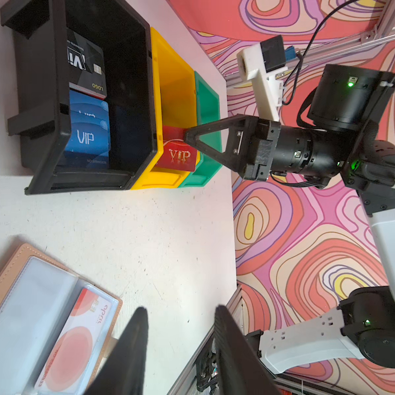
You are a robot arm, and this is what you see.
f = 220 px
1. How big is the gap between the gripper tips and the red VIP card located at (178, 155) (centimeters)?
The fingertips are 24.1 cm from the red VIP card located at (178, 155).
